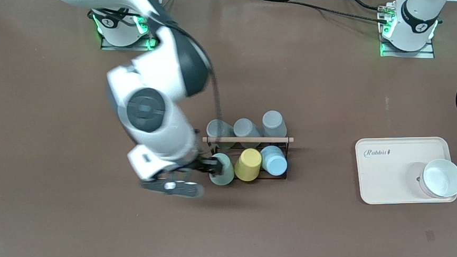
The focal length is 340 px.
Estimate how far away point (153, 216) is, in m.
1.067
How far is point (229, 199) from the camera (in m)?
1.086
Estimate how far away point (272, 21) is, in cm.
129.8
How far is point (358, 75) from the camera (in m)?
1.232
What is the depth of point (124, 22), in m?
1.192
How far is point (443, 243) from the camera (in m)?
1.038
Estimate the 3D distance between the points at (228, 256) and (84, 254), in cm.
43.2
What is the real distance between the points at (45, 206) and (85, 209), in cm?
13.1
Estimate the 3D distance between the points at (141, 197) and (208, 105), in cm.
38.1
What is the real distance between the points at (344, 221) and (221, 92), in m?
0.605
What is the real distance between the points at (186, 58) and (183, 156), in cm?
17.5
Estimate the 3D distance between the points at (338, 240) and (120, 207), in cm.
68.2
